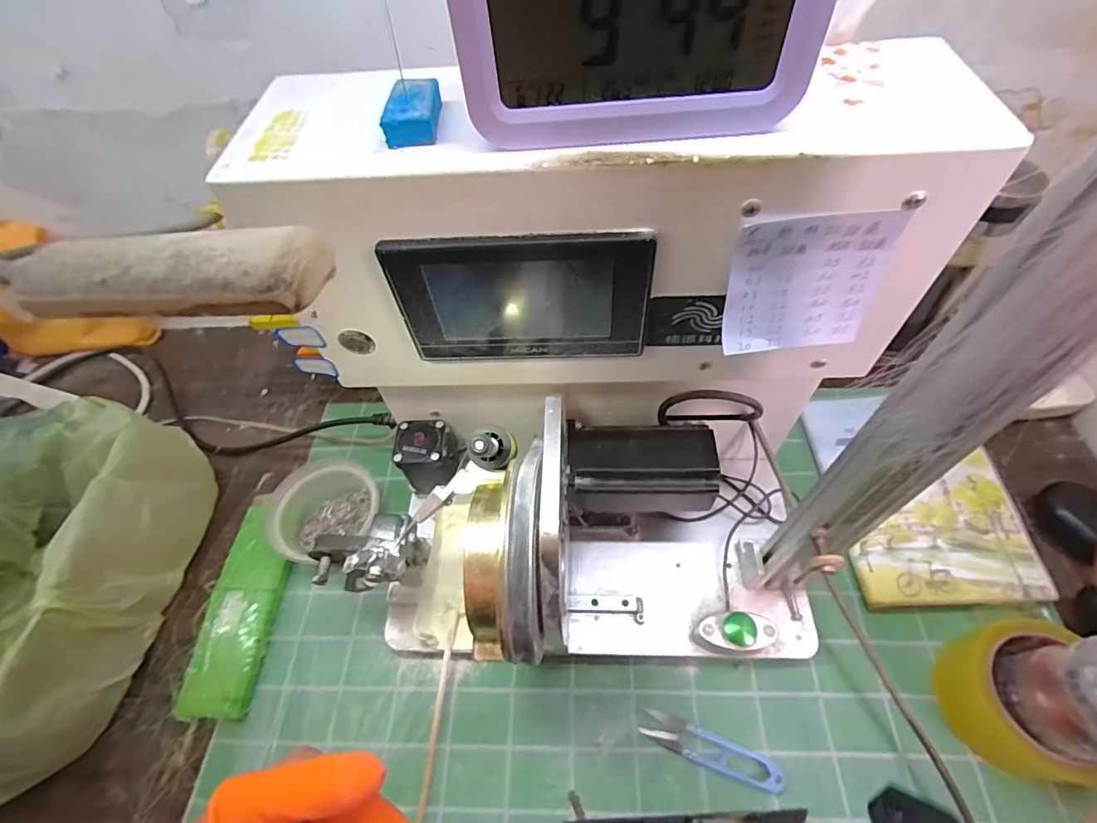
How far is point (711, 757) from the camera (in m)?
0.369
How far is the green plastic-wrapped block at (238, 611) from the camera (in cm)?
45.7
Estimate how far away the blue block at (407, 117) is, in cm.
23.5
